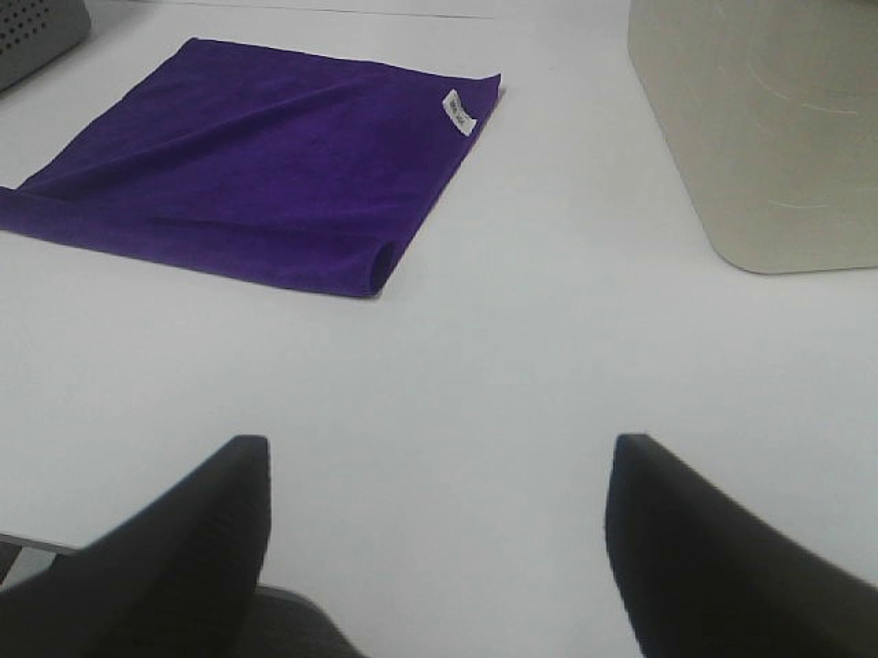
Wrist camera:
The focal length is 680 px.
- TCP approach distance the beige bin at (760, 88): 0.29 meters
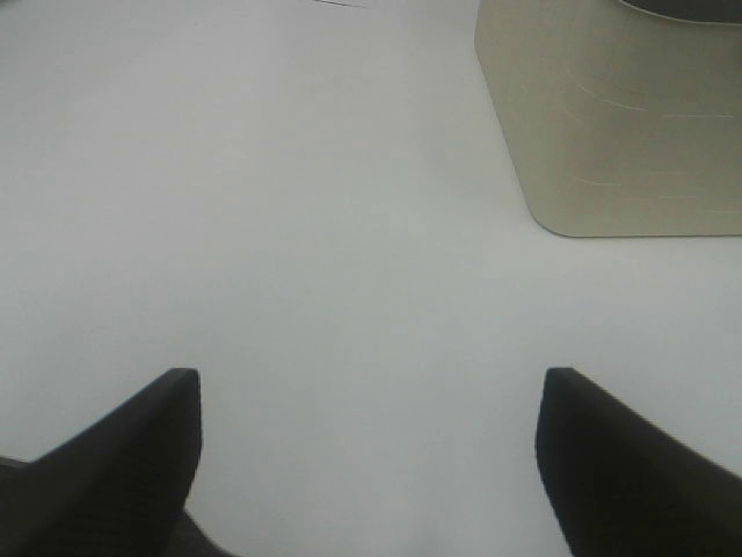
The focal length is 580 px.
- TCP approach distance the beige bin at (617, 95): 0.27 meters
